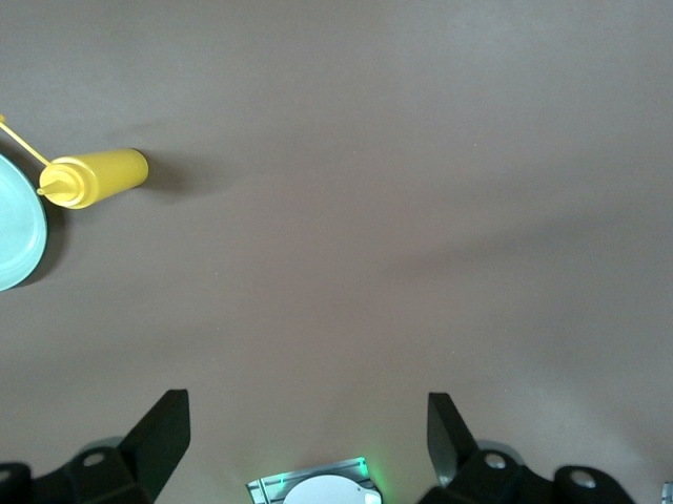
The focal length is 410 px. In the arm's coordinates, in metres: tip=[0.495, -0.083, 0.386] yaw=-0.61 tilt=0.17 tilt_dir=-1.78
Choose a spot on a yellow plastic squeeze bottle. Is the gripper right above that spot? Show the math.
Yellow plastic squeeze bottle: at (74, 181)
Spot straight below the gripper: (308, 221)
Gap right in the image ≈ -0.207 m
Gap up in the image ≈ 0.070 m
Image right, in the arm's axes = (cos(yaw), sin(yaw)) = (cos(-0.61), sin(-0.61)) = (0.820, -0.573)
Image up, in the arm's axes = (-sin(yaw), cos(yaw)) = (0.573, 0.820)
Move = gap right × image right + gap up × image up = -0.207 × (0.820, -0.573) + 0.070 × (0.573, 0.820) = (-0.130, 0.176) m
New position = tip + move = (0.495, -0.083) + (-0.130, 0.176) = (0.365, 0.093) m
Length of the move = √((-0.130)² + 0.176²) = 0.219 m
Lined up (within 0.02 m)? 0.219 ≥ 0.02, so no
